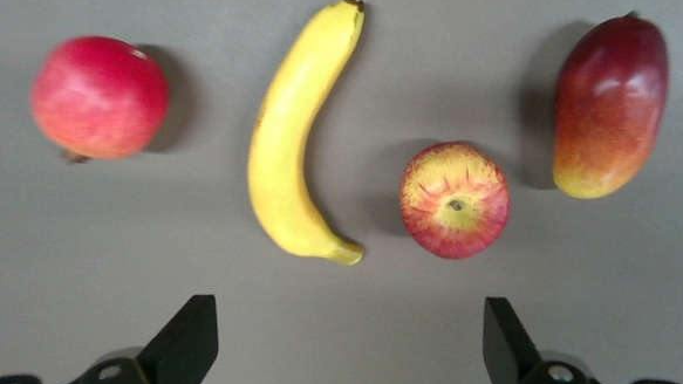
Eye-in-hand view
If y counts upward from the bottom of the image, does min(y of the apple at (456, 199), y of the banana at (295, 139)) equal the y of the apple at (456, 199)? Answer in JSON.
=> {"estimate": "yes"}
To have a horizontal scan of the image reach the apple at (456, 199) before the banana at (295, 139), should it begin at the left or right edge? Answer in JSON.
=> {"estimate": "right"}
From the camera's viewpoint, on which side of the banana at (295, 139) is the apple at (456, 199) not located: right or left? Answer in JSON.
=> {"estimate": "left"}
